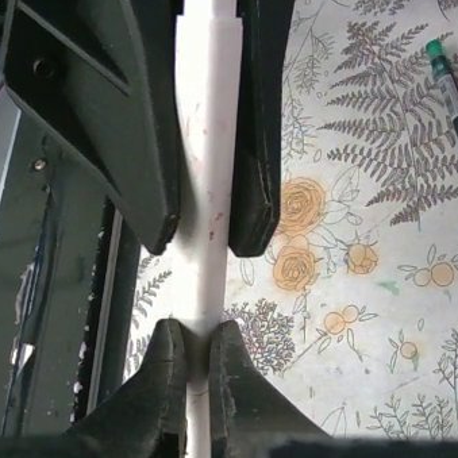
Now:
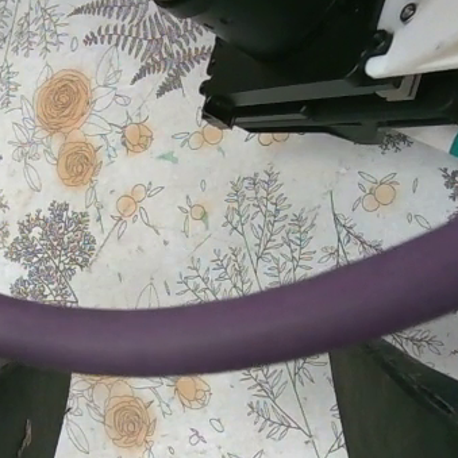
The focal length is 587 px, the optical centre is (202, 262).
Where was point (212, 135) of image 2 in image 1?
[442, 277]
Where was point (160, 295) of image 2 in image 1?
[348, 423]
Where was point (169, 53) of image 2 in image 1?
[413, 184]
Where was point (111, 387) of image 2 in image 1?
out of view
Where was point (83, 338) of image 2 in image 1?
moved
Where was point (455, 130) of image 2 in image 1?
out of view
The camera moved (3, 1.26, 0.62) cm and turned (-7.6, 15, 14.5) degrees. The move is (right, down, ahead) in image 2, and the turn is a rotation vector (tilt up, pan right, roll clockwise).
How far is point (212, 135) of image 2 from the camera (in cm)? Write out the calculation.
Same point in image 1: (442, 277)
Lens distortion: small
Corrected for the turn = (442, 277) rotated by (7.6, -15, -14.5) degrees = (266, 162)
Disparity in x = 266 − 212 = 54 px
Pixels from centre = 266 − 202 = 64 px
Depth = (focal length × move right − pixels from centre × move ahead) / disparity = (587 × 3 − 64 × 0.62) / 54 = (1761 − 39.68) / 54 = 1721.32 / 54 = 31.9 cm
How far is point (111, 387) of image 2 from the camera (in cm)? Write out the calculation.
Same point in image 1: out of view, so can't triangulate
Depth ≈ 30.9 cm
